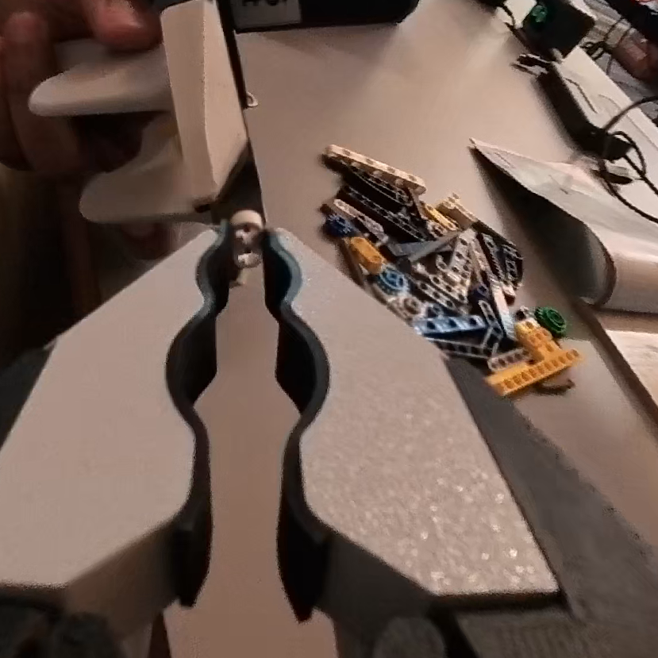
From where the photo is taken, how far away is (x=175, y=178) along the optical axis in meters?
0.195

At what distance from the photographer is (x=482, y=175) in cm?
47.8

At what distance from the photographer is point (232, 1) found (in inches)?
10.11

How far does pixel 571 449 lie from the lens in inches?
13.02

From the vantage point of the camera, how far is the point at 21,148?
219 mm

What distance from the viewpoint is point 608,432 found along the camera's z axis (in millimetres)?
357
